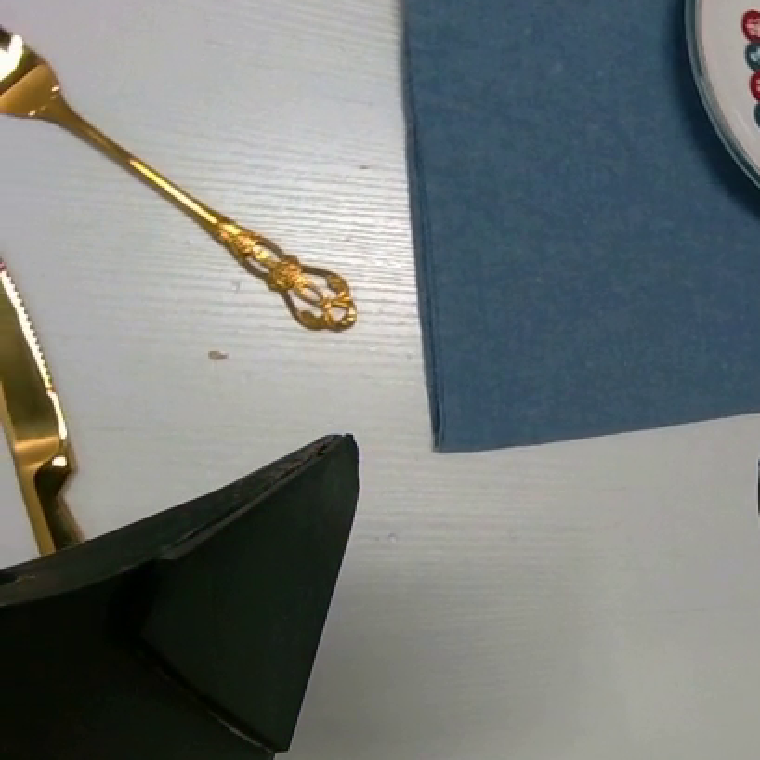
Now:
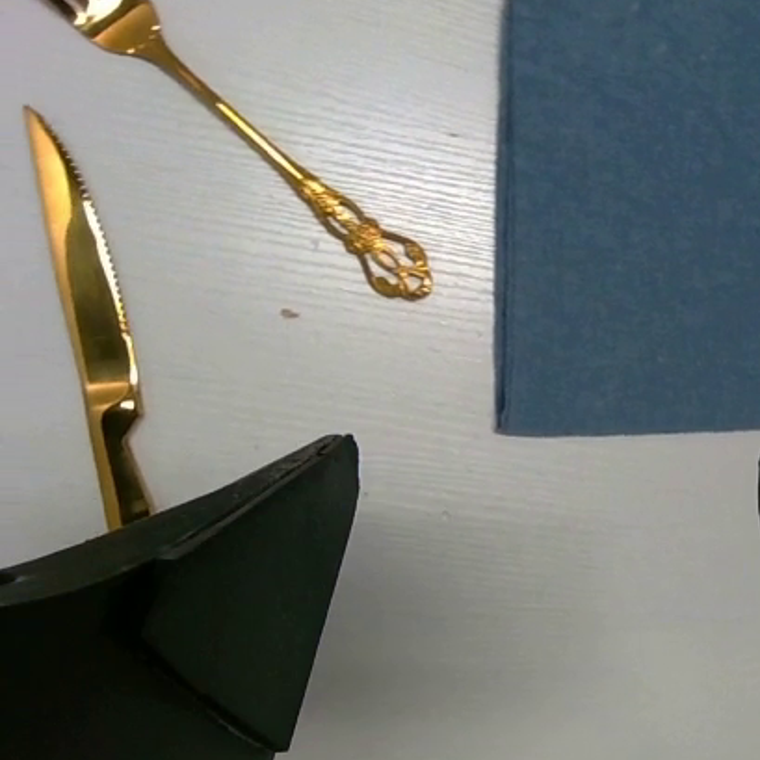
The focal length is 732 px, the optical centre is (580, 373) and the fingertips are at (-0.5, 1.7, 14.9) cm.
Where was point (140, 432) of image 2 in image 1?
[75, 487]
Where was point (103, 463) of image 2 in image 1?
[39, 521]
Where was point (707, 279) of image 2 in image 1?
[625, 283]
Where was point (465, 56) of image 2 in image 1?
[368, 91]
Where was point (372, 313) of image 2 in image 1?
[300, 347]
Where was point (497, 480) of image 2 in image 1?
[440, 497]
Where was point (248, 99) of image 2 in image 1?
[156, 151]
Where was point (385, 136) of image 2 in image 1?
[297, 175]
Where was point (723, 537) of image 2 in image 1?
[670, 531]
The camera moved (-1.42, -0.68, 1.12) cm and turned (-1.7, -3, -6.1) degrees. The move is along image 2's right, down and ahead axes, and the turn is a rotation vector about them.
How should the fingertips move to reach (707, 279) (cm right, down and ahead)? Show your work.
In image 1: (625, 283)
Lens distortion: small
With the camera's turn undone = (625, 283) rotated by (1.7, 3, 6.1) degrees = (674, 268)
Shift in x = 674 - 707 = -33 px
Pixels from centre = 674 - 580 = 94 px
Depth = (focal length · move right - pixels from centre · move ahead) / shift = (732 · (-1.42) - 94 · 1.12) / (-33) = (-1039.44 - 105.28) / (-33) = -1144.72 / (-33) = 34.7 cm
Right of the camera = (x - centre x) · depth / focal length = (707 - 580) · 34.7 / 732 = 6.0 cm
Down from the camera = (y - centre y) · depth / focal length = (279 - 373) · 34.7 / 732 = -4.5 cm
From the fingertips = (right, down, depth) - fingertips = (6.0, -4.5, 34.7) - (-0.5, 1.7, 14.9) = (6.5, -6.2, 19.8) cm
Would closing now pinch that exact spot? no
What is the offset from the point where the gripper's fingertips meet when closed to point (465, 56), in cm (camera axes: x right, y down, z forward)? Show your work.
In image 1: (368, 91)
Lens distortion: small, but there's too little parallax to triangulate reliably
Depth by eye ≈ 31.1 cm
Right of the camera = (x - centre x) · depth / focal length = (465 - 580) · 31.1 / 732 = -4.9 cm
Down from the camera = (y - centre y) · depth / focal length = (56 - 373) · 31.1 / 732 = -13.5 cm
From the fingertips = (right, down, depth) - fingertips = (-4.9, -13.5, 31.1) - (-0.5, 1.7, 14.9) = (-4.4, -15.2, 16.2) cm
Would closing now pinch that exact spot? no
